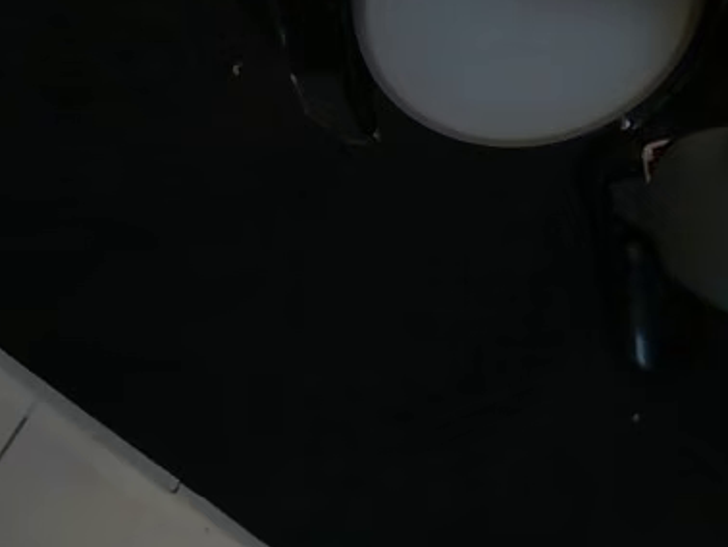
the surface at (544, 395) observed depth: 57.7 centimeters.
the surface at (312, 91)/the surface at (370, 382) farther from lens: The surface at (370, 382).
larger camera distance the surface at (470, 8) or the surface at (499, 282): The surface at (499, 282).
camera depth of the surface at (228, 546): 57.8 centimeters.
